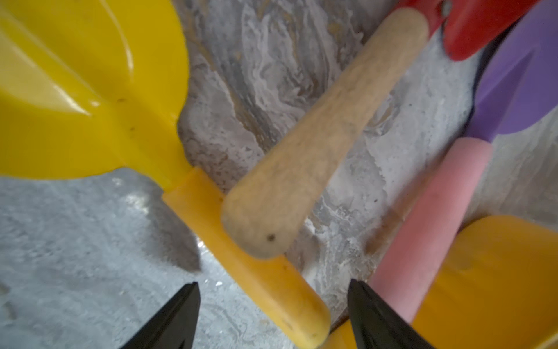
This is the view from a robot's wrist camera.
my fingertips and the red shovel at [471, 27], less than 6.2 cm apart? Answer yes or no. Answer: no
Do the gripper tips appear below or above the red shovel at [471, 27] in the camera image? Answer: below
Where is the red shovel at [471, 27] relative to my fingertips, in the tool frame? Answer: 8.4 cm right; 10.4 cm up; 3.9 cm forward
